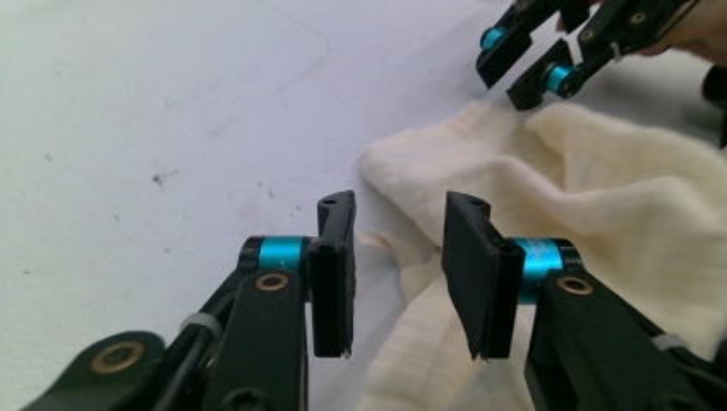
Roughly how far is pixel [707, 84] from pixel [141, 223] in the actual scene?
37.7 cm
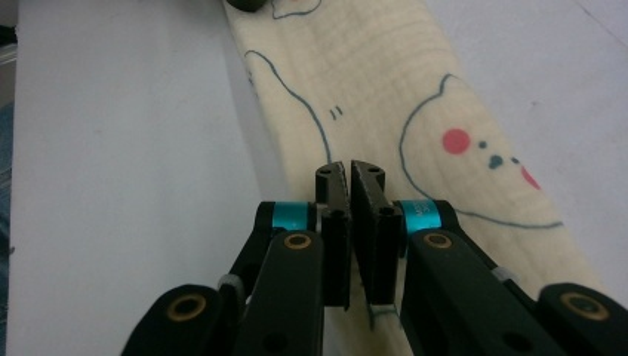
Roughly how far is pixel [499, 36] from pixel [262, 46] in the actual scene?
10.5 cm
